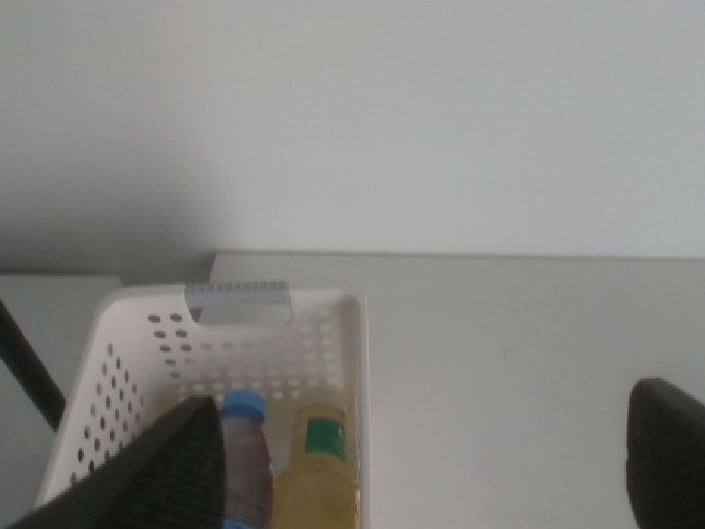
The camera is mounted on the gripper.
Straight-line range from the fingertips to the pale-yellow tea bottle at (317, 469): 37.5 centimetres.
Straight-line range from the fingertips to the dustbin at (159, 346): 43.7 centimetres.
